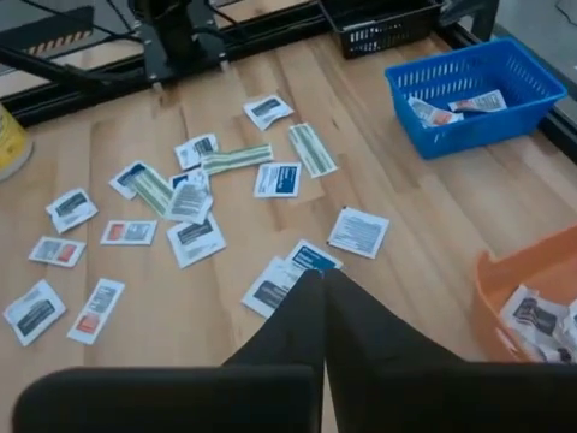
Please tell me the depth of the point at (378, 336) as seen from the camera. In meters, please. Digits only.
0.067
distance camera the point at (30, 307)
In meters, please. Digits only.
0.397
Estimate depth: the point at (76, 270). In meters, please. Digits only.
0.417
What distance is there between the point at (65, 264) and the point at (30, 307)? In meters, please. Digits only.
0.054
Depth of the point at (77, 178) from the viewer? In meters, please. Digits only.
0.501
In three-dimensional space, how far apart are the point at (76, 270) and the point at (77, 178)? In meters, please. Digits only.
0.143
